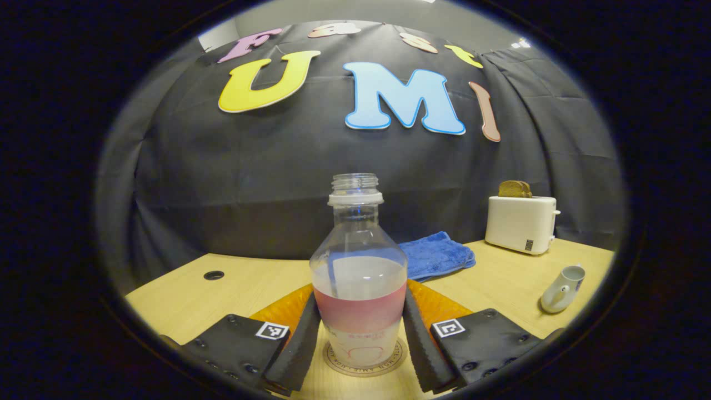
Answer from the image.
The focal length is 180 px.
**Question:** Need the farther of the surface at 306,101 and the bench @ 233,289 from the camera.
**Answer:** surface at 306,101

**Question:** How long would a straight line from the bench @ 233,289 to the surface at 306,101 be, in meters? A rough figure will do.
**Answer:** 0.57

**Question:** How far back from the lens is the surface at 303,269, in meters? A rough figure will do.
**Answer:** 0.41

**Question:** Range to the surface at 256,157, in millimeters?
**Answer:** 404

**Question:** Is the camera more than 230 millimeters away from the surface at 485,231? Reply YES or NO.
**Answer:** YES

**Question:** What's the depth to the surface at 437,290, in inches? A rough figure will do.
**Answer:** 11

